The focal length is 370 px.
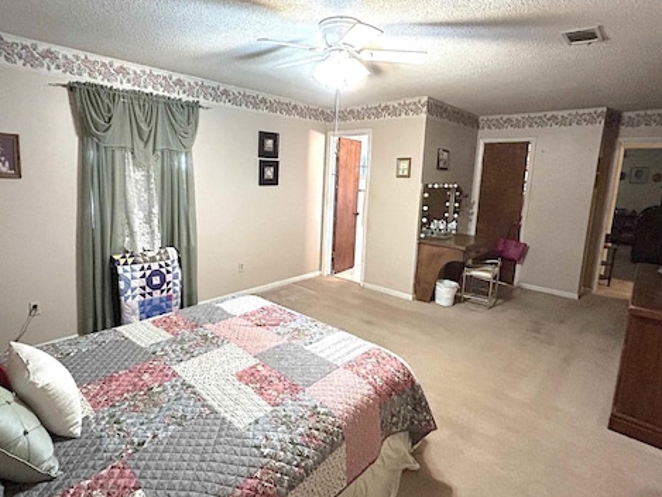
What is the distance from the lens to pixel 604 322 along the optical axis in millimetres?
4172

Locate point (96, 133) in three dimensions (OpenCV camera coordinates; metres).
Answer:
(-1.89, -0.93, 2.81)

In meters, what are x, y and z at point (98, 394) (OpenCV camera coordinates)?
(-0.97, 0.60, 1.51)

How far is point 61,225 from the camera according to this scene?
2849 mm

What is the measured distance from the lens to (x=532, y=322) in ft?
13.3

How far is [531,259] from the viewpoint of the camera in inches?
208

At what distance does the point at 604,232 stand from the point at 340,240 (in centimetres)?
352

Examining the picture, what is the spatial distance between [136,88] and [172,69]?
0.38 m

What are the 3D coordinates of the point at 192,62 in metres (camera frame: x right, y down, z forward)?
(-1.18, -1.58, 2.98)

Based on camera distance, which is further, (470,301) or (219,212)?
(470,301)

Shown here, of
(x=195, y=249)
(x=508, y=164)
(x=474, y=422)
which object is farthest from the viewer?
(x=508, y=164)

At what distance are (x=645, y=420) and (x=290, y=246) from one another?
363 cm

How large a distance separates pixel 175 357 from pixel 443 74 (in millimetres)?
3037

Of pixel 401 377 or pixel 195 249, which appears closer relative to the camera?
pixel 401 377

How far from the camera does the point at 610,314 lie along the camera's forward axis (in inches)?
175

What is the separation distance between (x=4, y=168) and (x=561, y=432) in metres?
4.10

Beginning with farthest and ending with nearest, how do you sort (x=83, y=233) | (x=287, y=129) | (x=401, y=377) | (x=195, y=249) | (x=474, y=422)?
(x=287, y=129) > (x=195, y=249) > (x=83, y=233) > (x=474, y=422) > (x=401, y=377)

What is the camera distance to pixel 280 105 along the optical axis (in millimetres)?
4309

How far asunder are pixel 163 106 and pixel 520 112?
173 inches

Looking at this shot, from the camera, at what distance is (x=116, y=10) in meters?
1.96

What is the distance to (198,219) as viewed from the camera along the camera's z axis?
148 inches

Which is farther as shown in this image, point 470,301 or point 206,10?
point 470,301

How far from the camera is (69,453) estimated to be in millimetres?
1203
